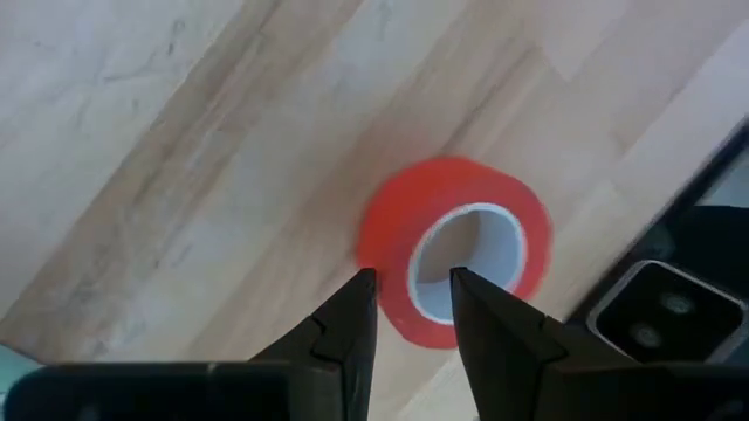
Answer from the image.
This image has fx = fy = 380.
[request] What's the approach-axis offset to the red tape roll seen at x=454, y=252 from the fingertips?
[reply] Around 3.5cm.
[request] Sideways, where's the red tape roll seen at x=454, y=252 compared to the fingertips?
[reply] Right by 1.9cm.
